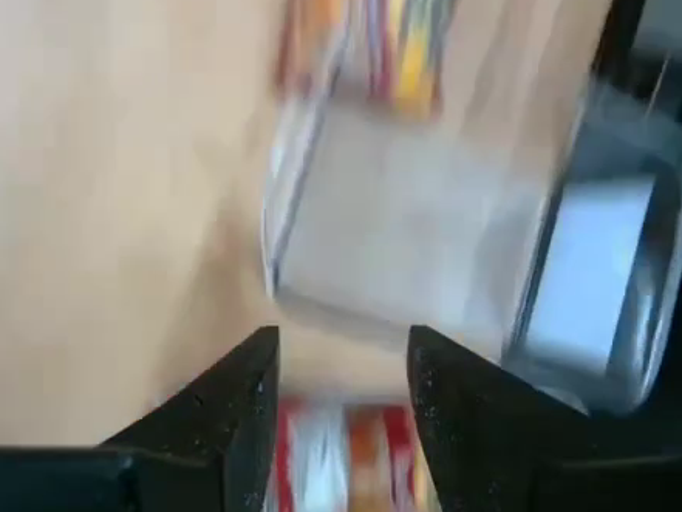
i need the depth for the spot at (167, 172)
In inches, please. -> 11.4
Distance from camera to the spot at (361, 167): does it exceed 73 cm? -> No
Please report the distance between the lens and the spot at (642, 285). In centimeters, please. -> 31.8
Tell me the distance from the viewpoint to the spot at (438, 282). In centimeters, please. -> 36.4
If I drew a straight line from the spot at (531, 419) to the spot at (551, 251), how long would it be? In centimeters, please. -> 34.0
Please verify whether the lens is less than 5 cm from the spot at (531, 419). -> No
